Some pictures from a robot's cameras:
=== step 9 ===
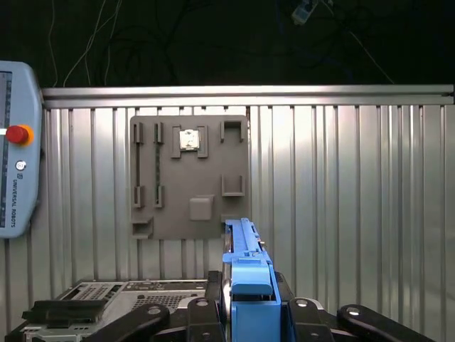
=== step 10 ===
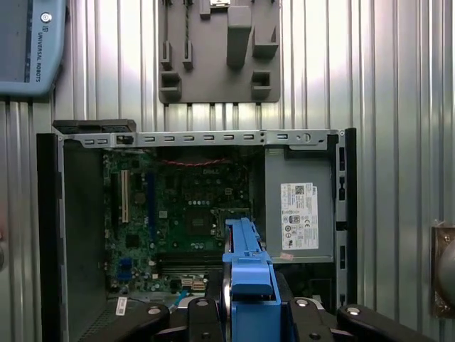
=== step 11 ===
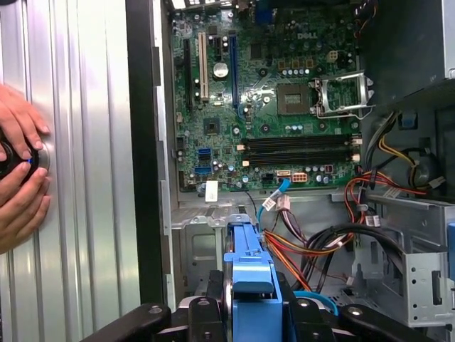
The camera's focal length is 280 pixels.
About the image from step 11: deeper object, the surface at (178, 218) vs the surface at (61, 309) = the surface at (61, 309)
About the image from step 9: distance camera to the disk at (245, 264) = 131 mm
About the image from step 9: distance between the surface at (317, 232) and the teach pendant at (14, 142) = 537 mm
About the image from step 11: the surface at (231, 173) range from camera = 381 mm
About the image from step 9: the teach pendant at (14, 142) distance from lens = 448 mm
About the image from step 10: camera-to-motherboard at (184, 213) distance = 469 mm
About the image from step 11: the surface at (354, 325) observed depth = 101 mm
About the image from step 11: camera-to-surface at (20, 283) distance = 410 mm
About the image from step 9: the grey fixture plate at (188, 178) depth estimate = 501 mm
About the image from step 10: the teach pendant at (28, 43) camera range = 452 mm
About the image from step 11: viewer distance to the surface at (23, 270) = 410 mm
